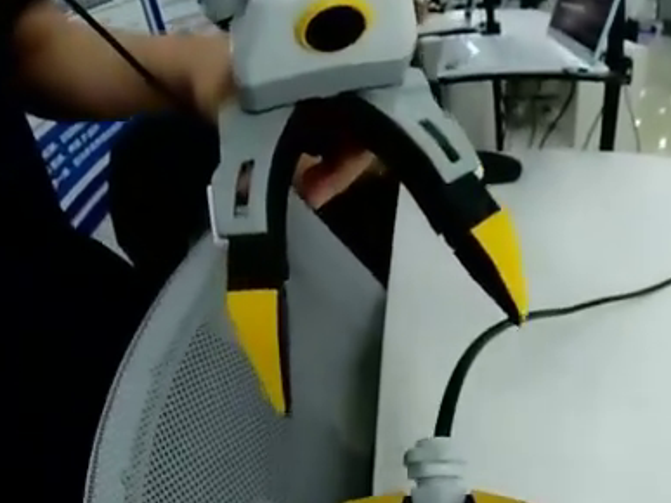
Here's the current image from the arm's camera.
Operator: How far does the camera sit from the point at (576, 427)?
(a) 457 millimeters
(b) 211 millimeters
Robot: (b)
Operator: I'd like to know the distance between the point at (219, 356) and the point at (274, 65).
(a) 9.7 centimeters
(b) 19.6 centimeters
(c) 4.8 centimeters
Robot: (b)
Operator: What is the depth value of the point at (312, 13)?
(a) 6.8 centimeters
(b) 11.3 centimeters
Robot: (b)
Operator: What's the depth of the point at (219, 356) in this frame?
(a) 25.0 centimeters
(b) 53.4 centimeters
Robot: (a)
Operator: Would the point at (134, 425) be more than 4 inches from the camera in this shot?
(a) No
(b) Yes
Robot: (b)
